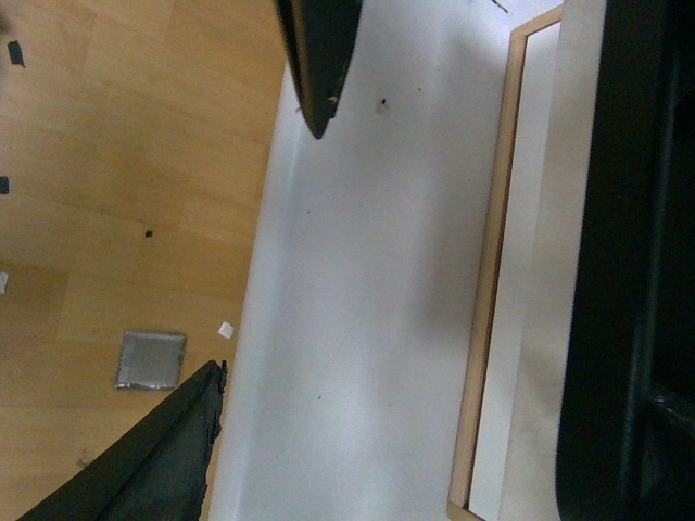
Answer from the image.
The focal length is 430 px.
- In this picture, how far from the camera is the spot at column 659, row 51? Roughly is fine.
- 8 centimeters.
- Need depth of the spot at column 359, row 359 from the camera. Roughly is fine.
- 25 centimeters.
- Please report the distance between the lens and the spot at column 416, row 405. Roughly is fine.
- 27 centimeters.
- i need the depth for the spot at column 450, row 23
Roughly is fine.
- 30 centimeters.
- Taking 53 centimeters as the threshold, is the spot at column 376, row 295 beyond it from the camera? (Y/N)
- N.
